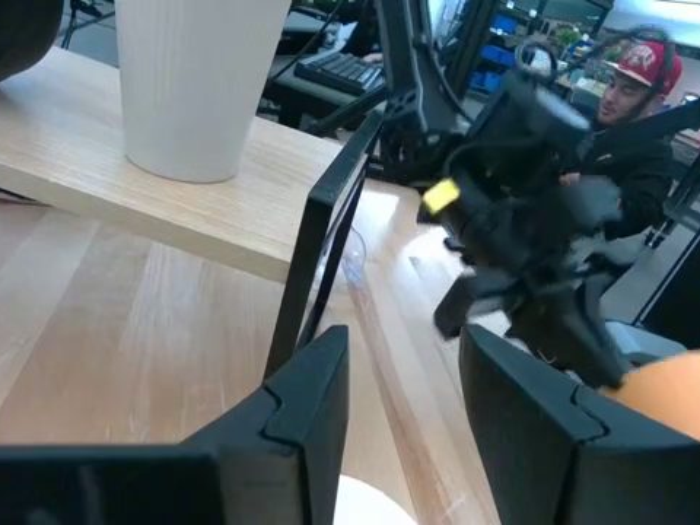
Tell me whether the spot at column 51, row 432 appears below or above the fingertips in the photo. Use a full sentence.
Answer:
In the photo, the spot at column 51, row 432 is below the fingertips.
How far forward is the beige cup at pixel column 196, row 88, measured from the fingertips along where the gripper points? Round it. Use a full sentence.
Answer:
Ignoring sideways offset, the beige cup at pixel column 196, row 88 is ahead of the fingertips along the gripper's axis by 12 cm.
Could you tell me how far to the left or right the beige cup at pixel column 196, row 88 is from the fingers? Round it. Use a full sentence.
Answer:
The lateral move that lines the hand up with the beige cup at pixel column 196, row 88 is 8 cm to the left.
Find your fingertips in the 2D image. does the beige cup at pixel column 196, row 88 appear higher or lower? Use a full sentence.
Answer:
In the 2D image, the beige cup at pixel column 196, row 88 appears higher than the fingertips.
